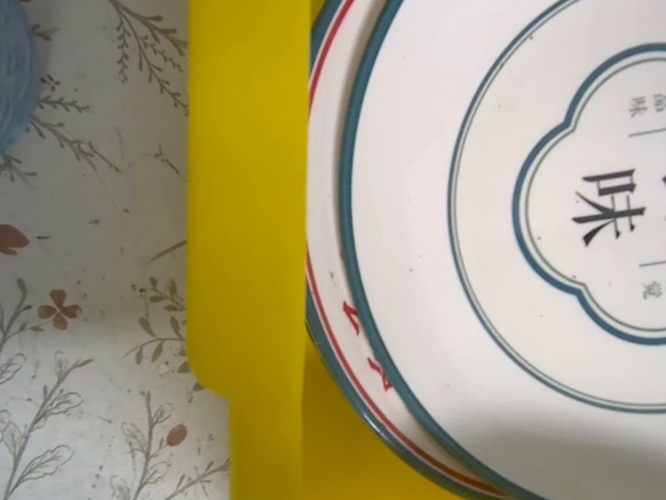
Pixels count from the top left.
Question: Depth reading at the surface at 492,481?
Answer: roughly 14.9 cm

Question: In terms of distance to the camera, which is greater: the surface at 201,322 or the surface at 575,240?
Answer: the surface at 575,240

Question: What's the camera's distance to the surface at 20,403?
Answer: roughly 15.8 cm

